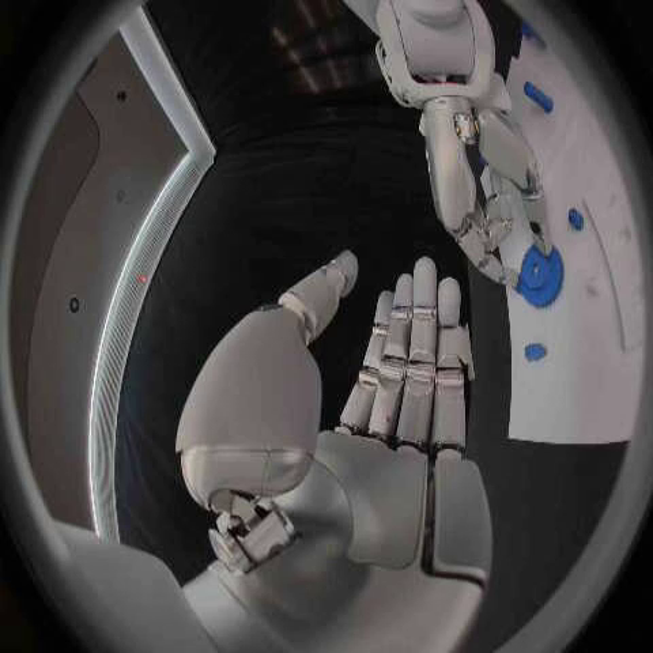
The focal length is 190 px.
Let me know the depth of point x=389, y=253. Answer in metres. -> 0.610 metres, roughly.
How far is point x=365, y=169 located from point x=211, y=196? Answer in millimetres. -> Close to 903 millimetres.
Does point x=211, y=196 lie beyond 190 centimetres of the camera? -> No
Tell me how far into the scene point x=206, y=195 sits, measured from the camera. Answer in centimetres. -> The depth is 92.2 centimetres.
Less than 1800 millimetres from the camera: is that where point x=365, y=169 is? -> Yes
